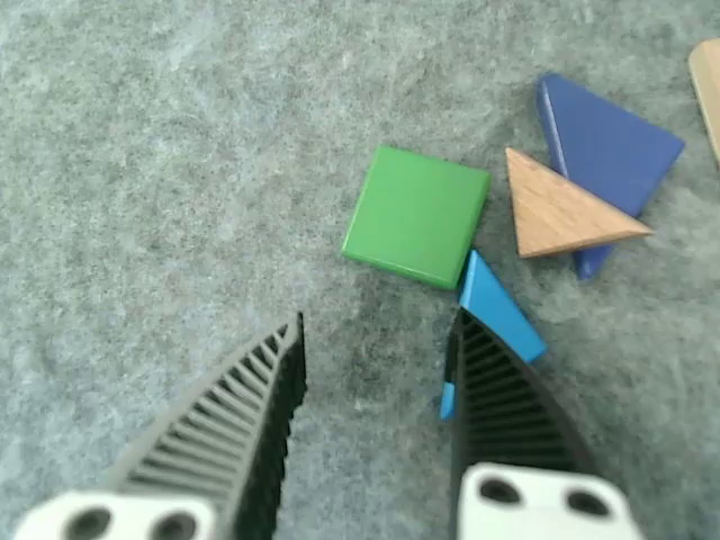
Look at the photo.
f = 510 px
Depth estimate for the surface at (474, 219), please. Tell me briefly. The surface at (474, 219) sits about 5.3 inches away.
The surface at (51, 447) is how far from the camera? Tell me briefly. 5.5 inches or so.
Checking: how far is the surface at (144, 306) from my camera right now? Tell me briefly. Close to 5.7 inches.
